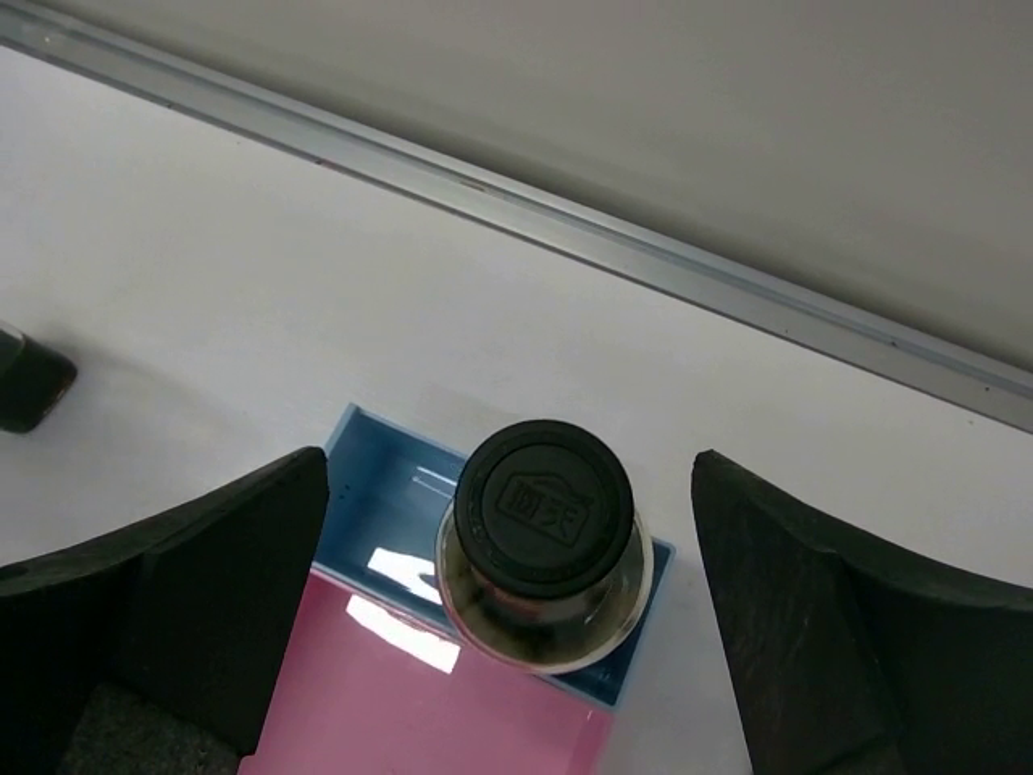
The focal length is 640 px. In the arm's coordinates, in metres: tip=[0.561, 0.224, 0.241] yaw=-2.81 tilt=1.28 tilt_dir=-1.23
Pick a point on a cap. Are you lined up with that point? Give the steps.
Cap: at (543, 507)
Where the gripper would land if it went straight down: (526, 573)
Gap right in the picture ≈ 0.009 m
Gap up in the picture ≈ -0.018 m (measured in the arm's xy plane; from this camera angle, the point appears above the landing spot)
Picture right, in the arm's axes = (cos(yaw), sin(yaw)) = (cos(-2.81), sin(-2.81)) = (-0.946, -0.326)
Picture up, in the arm's axes = (-sin(yaw), cos(yaw)) = (0.326, -0.946)
Move = gap right · picture right + gap up · picture up = 0.009 · (-0.946, -0.326) + (-0.018) · (0.326, -0.946) = (-0.014, 0.014) m
Goal = tip + move = (0.561, 0.224) + (-0.014, 0.014) = (0.547, 0.238) m
Length of the move = √((-0.014)² + 0.014²) = 0.01980 m
Lined up (within 0.02 m)? 0.01980 < 0.02, so yes
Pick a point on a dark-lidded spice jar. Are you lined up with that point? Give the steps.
Dark-lidded spice jar: at (543, 540)
Where the gripper would land if it went straight down: (526, 573)
Gap right in the picture ≈ 0.009 m
Gap up in the picture ≈ -0.023 m (measured in the arm's xy plane; from this camera angle, the point appears above the landing spot)
Picture right, in the arm's axes = (cos(yaw), sin(yaw)) = (cos(-2.81), sin(-2.81)) = (-0.946, -0.326)
Picture up, in the arm's axes = (-sin(yaw), cos(yaw)) = (0.326, -0.946)
Move = gap right · picture right + gap up · picture up = 0.009 · (-0.946, -0.326) + (-0.023) · (0.326, -0.946) = (-0.016, 0.019) m
Goal = tip + move = (0.561, 0.224) + (-0.016, 0.019) = (0.545, 0.243) m
Length of the move = √((-0.016)² + 0.019²) = 0.025 m
Lined up (within 0.02 m)? 0.025 ≥ 0.02, so no
